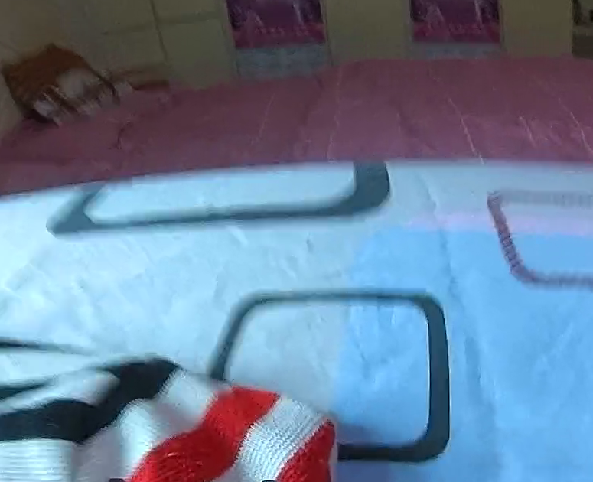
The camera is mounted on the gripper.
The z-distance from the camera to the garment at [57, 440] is 155 millimeters.
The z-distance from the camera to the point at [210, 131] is 1471 millimeters.
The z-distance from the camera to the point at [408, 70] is 1680 millimeters.
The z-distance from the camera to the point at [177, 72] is 2421 millimeters.
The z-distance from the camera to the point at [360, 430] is 210 millimeters.
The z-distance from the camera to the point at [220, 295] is 316 millimeters.
